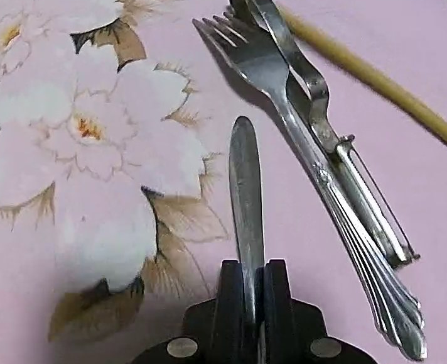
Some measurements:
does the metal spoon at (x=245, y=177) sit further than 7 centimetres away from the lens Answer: Yes
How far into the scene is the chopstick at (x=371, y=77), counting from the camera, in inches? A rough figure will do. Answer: 7 inches
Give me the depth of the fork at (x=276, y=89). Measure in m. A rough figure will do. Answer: 0.15 metres
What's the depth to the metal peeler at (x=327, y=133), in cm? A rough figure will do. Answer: 15 centimetres
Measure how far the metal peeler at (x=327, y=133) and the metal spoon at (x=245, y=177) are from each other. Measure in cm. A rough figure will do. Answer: 4 centimetres
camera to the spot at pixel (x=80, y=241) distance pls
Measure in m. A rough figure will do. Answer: 0.12 metres
